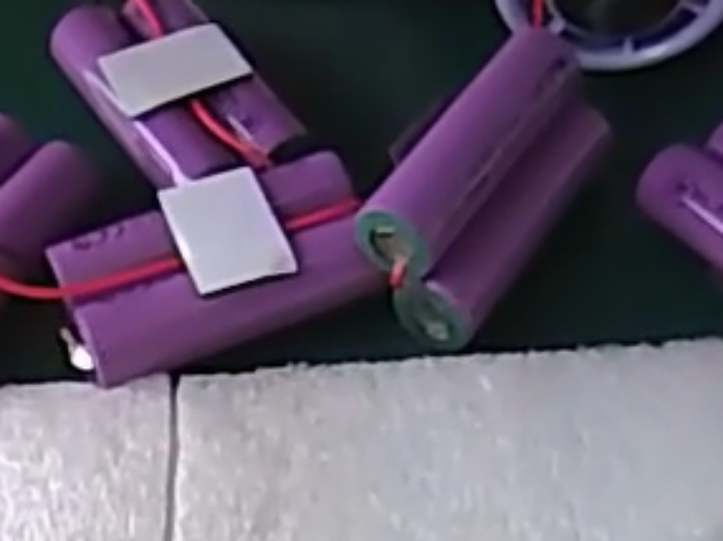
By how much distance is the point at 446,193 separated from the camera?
294 millimetres

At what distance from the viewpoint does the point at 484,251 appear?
0.297 metres

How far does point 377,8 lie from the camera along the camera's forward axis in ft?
1.235

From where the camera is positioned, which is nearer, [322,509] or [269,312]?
[322,509]

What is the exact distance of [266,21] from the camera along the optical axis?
1.252ft

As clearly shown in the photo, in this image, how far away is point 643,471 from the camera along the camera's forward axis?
10.67 inches

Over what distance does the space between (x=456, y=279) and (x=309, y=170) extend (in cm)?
4.3

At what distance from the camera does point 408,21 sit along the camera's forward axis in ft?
1.240

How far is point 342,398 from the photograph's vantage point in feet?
0.931

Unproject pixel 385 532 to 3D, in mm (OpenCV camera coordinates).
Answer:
(4, 46, 263)

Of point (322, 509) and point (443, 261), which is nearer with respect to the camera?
point (322, 509)

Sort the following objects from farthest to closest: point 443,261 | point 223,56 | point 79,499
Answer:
1. point 223,56
2. point 443,261
3. point 79,499

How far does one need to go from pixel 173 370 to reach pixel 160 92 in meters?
0.071

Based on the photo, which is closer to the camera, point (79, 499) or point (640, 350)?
point (79, 499)

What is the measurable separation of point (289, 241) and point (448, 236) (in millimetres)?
32

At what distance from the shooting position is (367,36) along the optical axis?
38.1 centimetres

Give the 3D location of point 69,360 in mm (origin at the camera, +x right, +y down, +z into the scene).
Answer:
(-59, 18, 291)

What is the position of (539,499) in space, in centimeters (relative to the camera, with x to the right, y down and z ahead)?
(3.2, 4.1, 26.8)

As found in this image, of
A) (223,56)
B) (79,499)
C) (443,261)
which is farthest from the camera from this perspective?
(223,56)

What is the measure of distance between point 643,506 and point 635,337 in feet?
0.140

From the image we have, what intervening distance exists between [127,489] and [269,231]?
60mm

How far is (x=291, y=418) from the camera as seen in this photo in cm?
27.8

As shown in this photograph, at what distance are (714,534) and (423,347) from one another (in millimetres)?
65
